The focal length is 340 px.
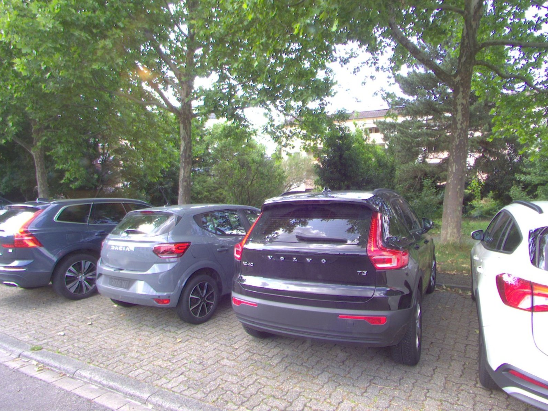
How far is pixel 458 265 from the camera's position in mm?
6978

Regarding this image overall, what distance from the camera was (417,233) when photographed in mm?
3994

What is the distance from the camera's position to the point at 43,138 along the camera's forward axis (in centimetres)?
1863

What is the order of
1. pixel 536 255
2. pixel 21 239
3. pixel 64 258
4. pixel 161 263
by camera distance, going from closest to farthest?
pixel 536 255 → pixel 161 263 → pixel 21 239 → pixel 64 258

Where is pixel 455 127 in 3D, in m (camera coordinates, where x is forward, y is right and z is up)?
(8.23, 4.56, 1.88)

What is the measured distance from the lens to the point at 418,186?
2724 cm

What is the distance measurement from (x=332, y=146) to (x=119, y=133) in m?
11.0

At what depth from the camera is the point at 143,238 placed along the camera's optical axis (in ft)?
14.0

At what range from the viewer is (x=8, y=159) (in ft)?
94.5

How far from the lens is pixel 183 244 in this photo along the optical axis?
4197 millimetres

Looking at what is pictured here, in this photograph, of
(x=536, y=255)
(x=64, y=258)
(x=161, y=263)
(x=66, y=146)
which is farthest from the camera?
(x=66, y=146)

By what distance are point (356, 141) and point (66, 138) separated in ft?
44.1

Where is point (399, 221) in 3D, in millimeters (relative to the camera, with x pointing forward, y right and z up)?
(3164, 1206, -150)

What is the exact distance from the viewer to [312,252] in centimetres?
281

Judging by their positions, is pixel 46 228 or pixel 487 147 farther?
pixel 487 147

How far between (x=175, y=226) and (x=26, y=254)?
8.62 ft

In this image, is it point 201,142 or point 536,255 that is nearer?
point 536,255

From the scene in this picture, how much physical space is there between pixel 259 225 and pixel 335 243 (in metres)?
0.97

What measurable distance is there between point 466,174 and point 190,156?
964 cm

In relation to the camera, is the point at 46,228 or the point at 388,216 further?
the point at 46,228

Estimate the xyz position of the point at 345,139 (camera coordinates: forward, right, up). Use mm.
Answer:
(15216, 3276, 2886)

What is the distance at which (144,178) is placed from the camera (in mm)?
28113

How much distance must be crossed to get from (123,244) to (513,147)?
25231 millimetres
